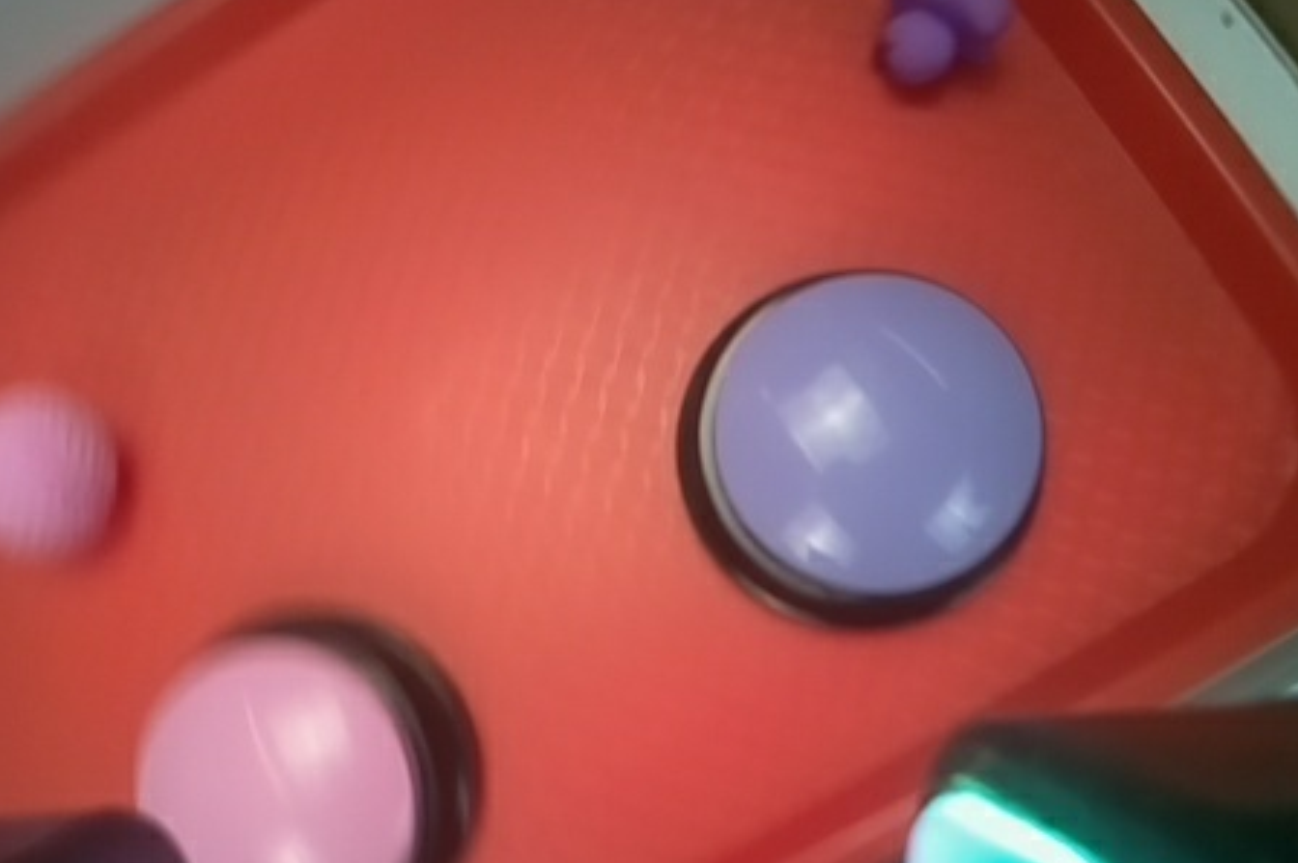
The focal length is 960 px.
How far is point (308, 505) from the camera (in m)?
0.265
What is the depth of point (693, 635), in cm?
24.5
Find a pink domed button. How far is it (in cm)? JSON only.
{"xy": [285, 792], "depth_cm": 22.0}
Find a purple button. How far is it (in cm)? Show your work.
Pixel: (870, 438)
Endpoints: (732, 543), (1008, 337)
Span in pixels = sqrt((1008 - 732)**2 + (543 - 337)**2) = 344 px
Physical span ~ 7.7 cm
Depth = focal length * physical span / span in pixels = 960 * 7.7 / 344 = 21.5 cm
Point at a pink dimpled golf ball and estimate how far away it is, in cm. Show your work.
Pixel: (39, 473)
Endpoints: (37, 389), (37, 560)
Span in pixels = 560 - 389 = 171 px
Physical span ~ 4.7 cm
Depth = focal length * physical span / span in pixels = 960 * 4.7 / 171 = 26.4 cm
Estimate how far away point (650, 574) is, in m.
0.249
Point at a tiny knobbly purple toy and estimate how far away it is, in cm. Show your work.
Pixel: (940, 21)
Endpoints: (890, 20), (1012, 20)
Span in pixels = 1012 - 890 = 122 px
Physical span ~ 3.0 cm
Depth = focal length * physical span / span in pixels = 960 * 3.0 / 122 = 23.6 cm
